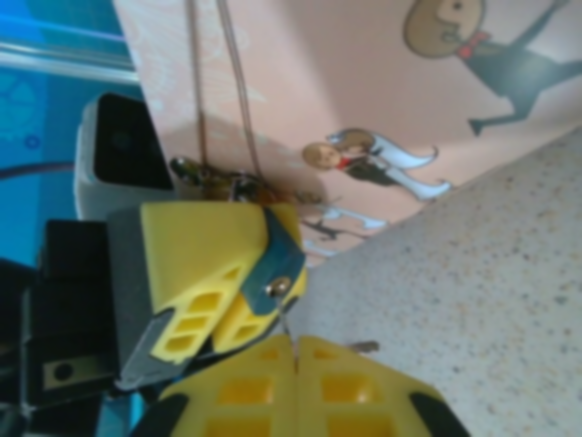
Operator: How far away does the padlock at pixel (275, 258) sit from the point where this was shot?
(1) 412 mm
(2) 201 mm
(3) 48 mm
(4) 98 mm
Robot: 4
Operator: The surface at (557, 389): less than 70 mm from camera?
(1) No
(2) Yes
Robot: 1
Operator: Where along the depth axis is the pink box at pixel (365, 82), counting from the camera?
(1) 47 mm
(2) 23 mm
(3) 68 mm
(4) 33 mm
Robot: 3
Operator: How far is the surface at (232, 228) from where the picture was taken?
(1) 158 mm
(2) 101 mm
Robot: 2
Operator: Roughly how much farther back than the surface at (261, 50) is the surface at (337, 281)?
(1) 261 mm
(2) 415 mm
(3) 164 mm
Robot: 1
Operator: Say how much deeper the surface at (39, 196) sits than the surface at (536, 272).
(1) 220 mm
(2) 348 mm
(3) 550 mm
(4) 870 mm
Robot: 3
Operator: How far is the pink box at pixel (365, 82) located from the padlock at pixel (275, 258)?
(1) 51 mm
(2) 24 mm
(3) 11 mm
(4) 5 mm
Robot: 1
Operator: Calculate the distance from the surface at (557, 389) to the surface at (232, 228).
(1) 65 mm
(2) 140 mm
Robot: 2
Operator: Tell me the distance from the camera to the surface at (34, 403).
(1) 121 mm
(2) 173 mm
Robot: 1
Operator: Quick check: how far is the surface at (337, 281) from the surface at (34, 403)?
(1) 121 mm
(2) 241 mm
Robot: 2
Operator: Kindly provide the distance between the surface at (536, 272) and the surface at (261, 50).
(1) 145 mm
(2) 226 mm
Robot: 1
